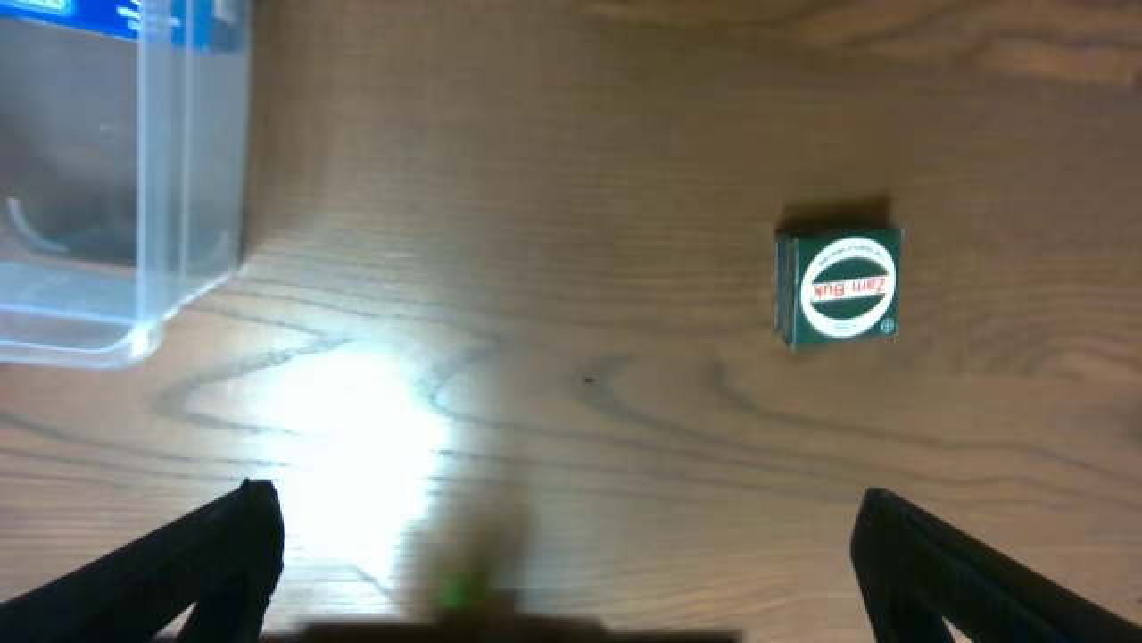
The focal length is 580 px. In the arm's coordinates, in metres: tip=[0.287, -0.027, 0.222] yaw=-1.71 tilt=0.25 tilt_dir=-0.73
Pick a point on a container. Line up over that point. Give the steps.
Container: at (125, 70)
Going straight down, the gripper lands at: (507, 288)
Offset right in the picture ≈ -0.182 m
Offset up in the picture ≈ 0.109 m
Picture right, in the arm's axes = (cos(yaw), sin(yaw)) = (cos(-1.71), sin(-1.71)) = (-0.139, -0.990)
Picture up, in the arm's axes = (-sin(yaw), cos(yaw)) = (0.990, -0.139)
Move = offset right * picture right + offset up * picture up = -0.182 * (-0.139, -0.990) + 0.109 * (0.990, -0.139) = (0.133, 0.165) m
Target = tip + move = (0.287, -0.027) + (0.133, 0.165) = (0.420, 0.138) m
Distance to move = sqrt(0.133^2 + 0.165^2) = 0.212 m
Lined up before moving (within 0.02 m)? 0.212 >= 0.02, so no
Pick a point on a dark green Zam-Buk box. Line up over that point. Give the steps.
Dark green Zam-Buk box: at (839, 265)
Going straight down, the gripper lands at: (507, 288)
Offset right in the picture ≈ 0.179 m
Offset up in the picture ≈ 0.016 m
Picture right, in the arm's axes = (cos(yaw), sin(yaw)) = (cos(-1.71), sin(-1.71)) = (-0.139, -0.990)
Picture up, in the arm's axes = (-sin(yaw), cos(yaw)) = (0.990, -0.139)
Move = offset right * picture right + offset up * picture up = 0.179 * (-0.139, -0.990) + 0.016 * (0.990, -0.139) = (-0.009, -0.179) m
Target = tip + move = (0.287, -0.027) + (-0.009, -0.179) = (0.278, -0.206) m
Distance to move = sqrt((-0.009)^2 + (-0.179)^2) = 0.179 m
Lined up before moving (within 0.02 m)? 0.179 >= 0.02, so no
